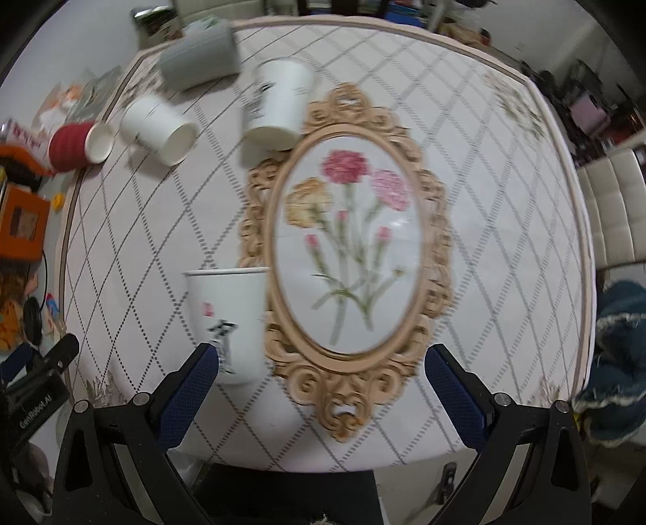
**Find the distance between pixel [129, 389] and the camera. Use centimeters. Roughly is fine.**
21 cm

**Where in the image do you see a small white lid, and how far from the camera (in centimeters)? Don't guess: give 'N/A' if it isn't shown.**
N/A

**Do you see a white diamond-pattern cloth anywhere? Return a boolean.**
True

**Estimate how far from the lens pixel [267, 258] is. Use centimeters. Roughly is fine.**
23 cm

